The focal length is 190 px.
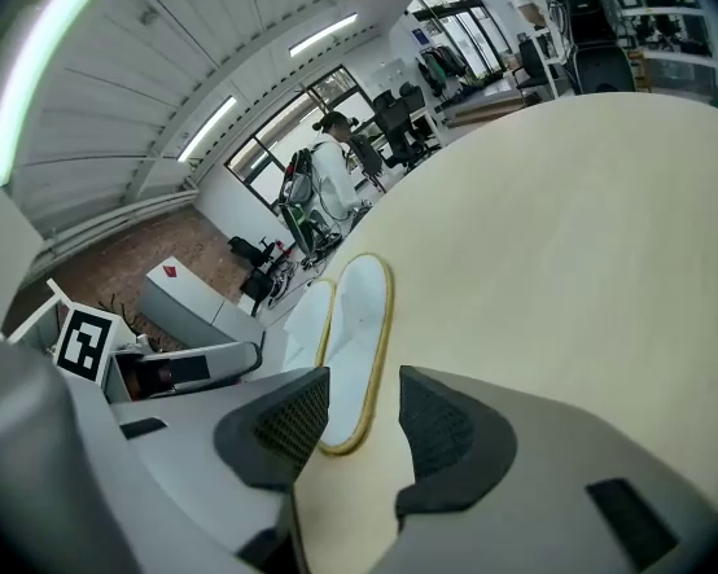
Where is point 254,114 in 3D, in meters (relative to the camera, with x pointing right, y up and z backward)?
(-2.156, 3.425, -2.846)

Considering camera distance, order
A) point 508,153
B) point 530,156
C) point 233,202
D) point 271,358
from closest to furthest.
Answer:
point 530,156 → point 508,153 → point 271,358 → point 233,202

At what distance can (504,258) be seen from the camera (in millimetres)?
177

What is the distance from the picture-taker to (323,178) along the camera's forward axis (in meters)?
1.196

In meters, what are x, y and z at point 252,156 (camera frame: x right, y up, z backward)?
(-2.413, 2.860, -3.520)

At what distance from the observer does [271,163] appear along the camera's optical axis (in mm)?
3730

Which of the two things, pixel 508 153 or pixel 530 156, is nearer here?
pixel 530 156

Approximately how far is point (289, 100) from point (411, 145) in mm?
3283

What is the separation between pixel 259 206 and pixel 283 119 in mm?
2025

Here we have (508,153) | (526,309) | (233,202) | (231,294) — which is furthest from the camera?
(233,202)

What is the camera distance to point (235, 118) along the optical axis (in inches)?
106.19

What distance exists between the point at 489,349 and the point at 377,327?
13.0cm

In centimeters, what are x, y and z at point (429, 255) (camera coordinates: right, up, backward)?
(9.8, 4.2, -26.0)

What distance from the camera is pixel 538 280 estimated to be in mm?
140

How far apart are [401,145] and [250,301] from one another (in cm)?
355.7

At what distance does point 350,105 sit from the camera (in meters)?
3.408

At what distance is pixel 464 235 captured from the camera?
23.8cm

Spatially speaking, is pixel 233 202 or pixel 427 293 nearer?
pixel 427 293

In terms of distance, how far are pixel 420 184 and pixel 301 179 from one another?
1033 millimetres

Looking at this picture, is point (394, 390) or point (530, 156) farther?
point (530, 156)

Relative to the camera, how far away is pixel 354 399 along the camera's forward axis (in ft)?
0.644

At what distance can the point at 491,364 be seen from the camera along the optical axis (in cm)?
13.4

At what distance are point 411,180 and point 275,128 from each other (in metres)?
4.655
